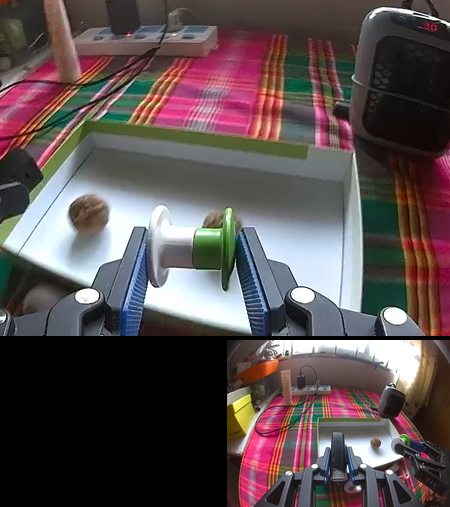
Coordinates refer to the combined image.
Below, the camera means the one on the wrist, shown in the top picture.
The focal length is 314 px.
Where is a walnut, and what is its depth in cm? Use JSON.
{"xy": [89, 214], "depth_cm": 21.3}
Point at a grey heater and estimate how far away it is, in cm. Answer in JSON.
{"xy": [414, 82], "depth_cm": 20.7}
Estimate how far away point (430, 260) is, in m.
0.17
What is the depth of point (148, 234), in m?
0.11
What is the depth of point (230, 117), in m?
0.32
